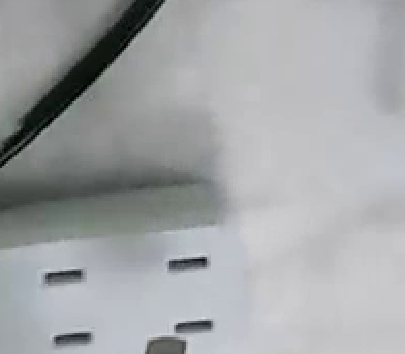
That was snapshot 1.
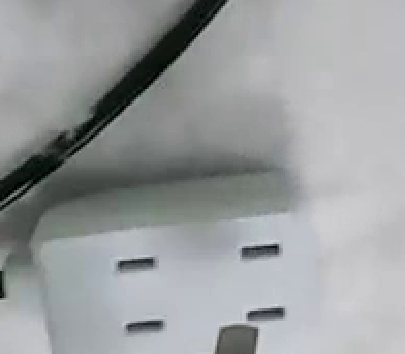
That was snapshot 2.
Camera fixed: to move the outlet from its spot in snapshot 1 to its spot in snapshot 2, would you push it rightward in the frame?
yes

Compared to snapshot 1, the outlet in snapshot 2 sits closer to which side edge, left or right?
right

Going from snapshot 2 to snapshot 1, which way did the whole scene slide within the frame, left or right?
left

